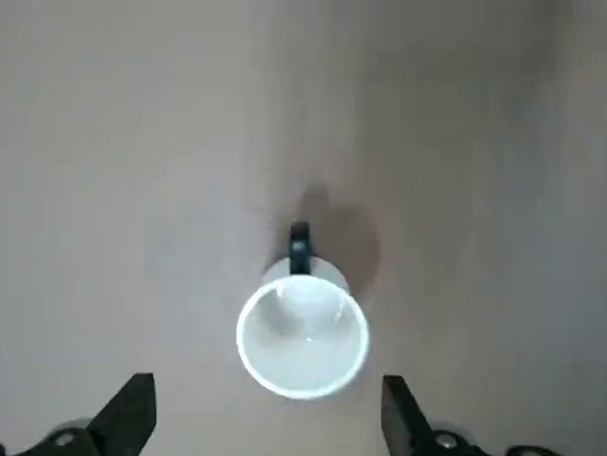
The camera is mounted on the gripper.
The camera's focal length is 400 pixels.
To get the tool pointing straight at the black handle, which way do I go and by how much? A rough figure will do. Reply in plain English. Just 1 cm right and 3 cm up.
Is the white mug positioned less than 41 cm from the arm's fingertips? Yes.
